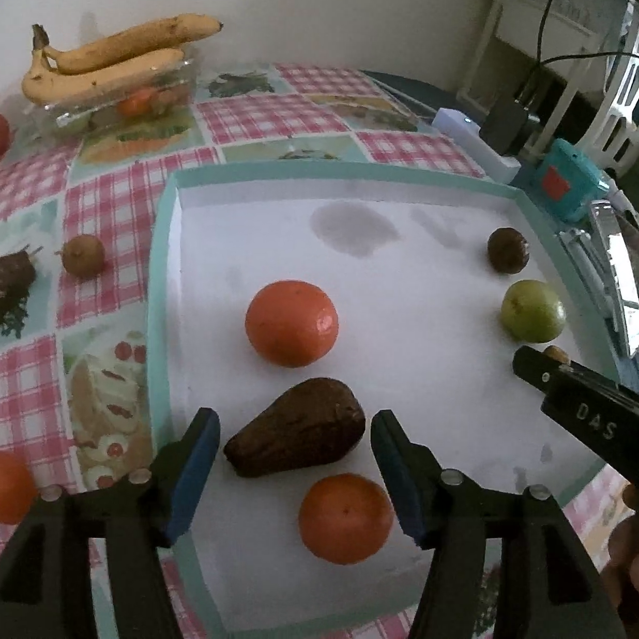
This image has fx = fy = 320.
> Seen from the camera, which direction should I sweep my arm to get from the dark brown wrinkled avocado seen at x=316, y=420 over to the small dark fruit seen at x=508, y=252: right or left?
Right
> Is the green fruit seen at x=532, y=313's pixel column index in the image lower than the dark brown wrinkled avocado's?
No
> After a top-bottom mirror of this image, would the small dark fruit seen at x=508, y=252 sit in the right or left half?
Right
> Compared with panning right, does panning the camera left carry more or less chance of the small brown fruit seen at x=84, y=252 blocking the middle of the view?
More
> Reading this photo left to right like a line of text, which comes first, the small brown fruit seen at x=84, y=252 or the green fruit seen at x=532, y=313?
The small brown fruit
